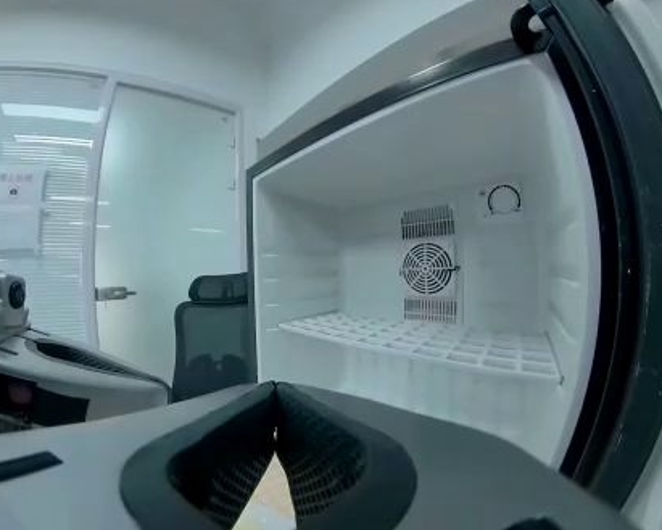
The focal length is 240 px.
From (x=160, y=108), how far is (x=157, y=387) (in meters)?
1.80

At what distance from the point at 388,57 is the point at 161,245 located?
1.59m

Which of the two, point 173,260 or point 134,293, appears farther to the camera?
point 173,260

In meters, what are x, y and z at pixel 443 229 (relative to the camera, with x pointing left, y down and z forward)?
(-0.178, -0.055, 0.380)

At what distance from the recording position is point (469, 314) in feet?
1.16

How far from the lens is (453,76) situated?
6.67 inches

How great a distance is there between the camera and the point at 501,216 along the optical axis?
0.32 metres

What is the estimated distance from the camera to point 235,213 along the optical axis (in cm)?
155.0

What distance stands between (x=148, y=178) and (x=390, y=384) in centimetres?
153.4

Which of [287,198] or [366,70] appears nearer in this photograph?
[287,198]

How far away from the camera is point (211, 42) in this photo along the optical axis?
138.2 cm

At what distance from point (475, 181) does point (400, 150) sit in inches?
5.90

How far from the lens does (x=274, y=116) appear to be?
1.60 metres

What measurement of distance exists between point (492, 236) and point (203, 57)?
215.8 cm

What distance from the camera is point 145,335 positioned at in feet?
3.49

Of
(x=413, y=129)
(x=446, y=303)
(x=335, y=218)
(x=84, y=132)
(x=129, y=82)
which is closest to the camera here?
(x=413, y=129)

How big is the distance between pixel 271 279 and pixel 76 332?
1.27 metres

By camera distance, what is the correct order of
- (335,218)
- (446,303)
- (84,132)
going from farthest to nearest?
(84,132) > (335,218) > (446,303)

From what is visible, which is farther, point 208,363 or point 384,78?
point 384,78

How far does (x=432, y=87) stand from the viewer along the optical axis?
7.15 inches

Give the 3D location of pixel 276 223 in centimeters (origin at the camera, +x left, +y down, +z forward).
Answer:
(8.7, -6.9, 38.5)

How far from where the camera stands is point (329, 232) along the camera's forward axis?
0.48 meters

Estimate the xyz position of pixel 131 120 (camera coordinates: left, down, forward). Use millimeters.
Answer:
(1153, -901, 1028)
